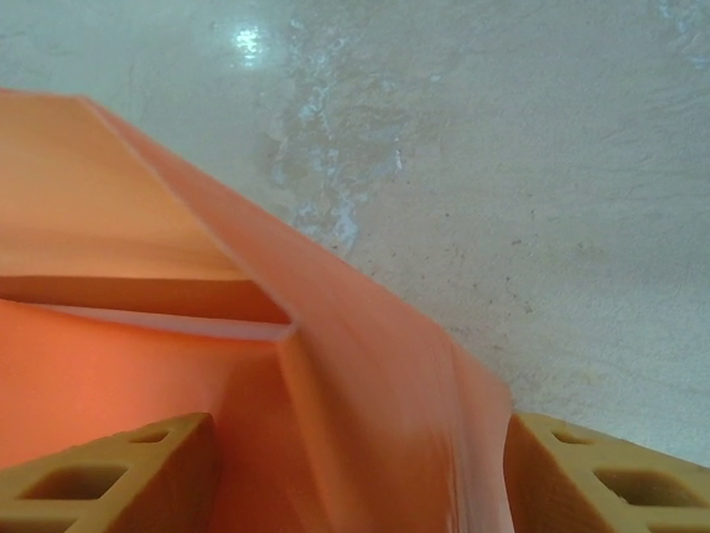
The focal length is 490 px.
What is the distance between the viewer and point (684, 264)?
197 mm

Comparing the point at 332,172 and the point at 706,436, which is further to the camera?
the point at 332,172

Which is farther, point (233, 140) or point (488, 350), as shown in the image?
point (233, 140)

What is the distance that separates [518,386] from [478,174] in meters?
0.10

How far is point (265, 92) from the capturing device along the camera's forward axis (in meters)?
0.29

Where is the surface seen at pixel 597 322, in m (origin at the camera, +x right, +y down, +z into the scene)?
(0.103, 0.024, 0.206)

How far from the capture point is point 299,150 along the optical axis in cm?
27.3

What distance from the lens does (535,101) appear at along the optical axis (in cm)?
22.9

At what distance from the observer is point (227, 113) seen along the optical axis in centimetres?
29.6

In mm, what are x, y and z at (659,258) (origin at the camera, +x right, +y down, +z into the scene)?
(127, -3, 201)

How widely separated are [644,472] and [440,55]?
8.93 inches

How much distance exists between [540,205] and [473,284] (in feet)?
0.15

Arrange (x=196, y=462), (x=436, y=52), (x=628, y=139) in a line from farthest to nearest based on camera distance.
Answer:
(x=436, y=52) → (x=628, y=139) → (x=196, y=462)

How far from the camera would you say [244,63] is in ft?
0.97

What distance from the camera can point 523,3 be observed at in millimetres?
237

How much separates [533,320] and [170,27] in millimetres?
295

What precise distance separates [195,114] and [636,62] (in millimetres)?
244

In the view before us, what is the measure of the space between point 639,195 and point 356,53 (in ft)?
0.53

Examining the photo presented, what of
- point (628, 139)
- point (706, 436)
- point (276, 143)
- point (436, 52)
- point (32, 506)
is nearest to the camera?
point (32, 506)

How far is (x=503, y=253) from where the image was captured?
225 millimetres

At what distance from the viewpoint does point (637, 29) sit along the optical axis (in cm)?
21.6

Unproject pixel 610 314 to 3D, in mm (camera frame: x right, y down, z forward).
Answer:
(108, 20, 205)

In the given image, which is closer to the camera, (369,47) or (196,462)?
(196,462)
